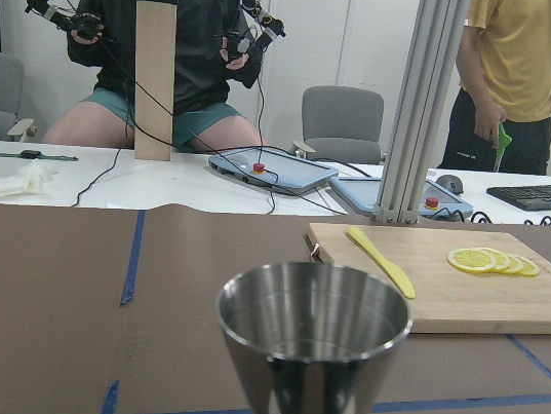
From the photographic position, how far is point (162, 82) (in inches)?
48.17

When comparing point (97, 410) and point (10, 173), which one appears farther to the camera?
point (10, 173)

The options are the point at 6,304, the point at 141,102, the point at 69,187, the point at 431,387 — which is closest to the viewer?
the point at 431,387

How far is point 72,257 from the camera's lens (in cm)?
55.5

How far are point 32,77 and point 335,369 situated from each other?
101.32 inches

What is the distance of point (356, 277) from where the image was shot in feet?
0.493

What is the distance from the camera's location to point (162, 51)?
1196 millimetres

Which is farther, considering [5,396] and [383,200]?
[383,200]

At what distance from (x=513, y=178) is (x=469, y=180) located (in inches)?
7.90

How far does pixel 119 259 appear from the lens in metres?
0.566

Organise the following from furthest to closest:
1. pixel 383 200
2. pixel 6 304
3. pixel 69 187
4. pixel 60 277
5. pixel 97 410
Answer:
pixel 69 187 → pixel 383 200 → pixel 60 277 → pixel 6 304 → pixel 97 410

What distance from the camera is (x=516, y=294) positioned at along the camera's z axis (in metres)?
0.567

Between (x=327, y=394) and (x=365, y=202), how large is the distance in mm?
1004

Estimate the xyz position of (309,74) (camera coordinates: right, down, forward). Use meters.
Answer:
(0.184, -0.722, 2.611)

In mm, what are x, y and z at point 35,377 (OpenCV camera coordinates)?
(-191, 136, 376)

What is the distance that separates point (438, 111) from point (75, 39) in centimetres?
111.3

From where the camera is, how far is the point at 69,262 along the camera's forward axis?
0.544 meters

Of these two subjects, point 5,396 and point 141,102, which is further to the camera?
point 141,102

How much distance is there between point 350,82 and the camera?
8.793 ft

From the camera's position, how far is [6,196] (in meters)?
0.930

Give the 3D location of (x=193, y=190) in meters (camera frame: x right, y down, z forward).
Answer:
(-0.192, -0.038, 1.111)

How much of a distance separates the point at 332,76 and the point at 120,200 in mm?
1900

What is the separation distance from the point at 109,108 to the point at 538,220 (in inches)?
48.62
